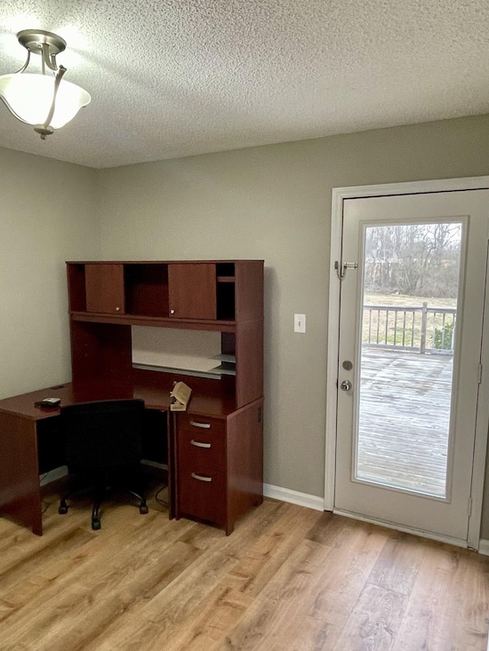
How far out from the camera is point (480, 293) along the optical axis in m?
2.65

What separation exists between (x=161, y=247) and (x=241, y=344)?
120cm

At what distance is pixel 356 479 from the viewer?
10.3 feet

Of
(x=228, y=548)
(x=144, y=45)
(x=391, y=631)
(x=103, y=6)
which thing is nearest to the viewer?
(x=103, y=6)

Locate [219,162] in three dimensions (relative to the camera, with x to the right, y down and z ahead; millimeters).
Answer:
(-181, -1151, 3430)

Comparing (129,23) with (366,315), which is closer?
(129,23)

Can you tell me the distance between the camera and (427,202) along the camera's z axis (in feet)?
9.07

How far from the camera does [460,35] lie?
5.62ft

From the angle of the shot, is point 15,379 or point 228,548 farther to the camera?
point 15,379

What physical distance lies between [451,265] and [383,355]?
0.66 meters

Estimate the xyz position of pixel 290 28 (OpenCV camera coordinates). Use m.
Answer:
(0.16, -1.01, 1.67)

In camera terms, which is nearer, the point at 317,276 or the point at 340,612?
the point at 340,612

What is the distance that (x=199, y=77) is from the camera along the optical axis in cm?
210

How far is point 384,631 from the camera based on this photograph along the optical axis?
7.23ft

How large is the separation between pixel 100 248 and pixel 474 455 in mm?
3175

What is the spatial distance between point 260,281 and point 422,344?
1.10 metres

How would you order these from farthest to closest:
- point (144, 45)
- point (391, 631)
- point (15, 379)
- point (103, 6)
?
point (15, 379) > point (391, 631) > point (144, 45) > point (103, 6)

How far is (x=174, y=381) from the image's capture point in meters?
3.65

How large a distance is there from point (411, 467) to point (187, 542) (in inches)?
57.0

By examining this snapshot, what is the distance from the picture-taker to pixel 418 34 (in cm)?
171

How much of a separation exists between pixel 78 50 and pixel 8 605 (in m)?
2.53

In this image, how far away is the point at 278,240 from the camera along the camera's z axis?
3267 millimetres

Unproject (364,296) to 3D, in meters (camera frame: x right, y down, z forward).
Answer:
(0.74, -0.18, 2.99)
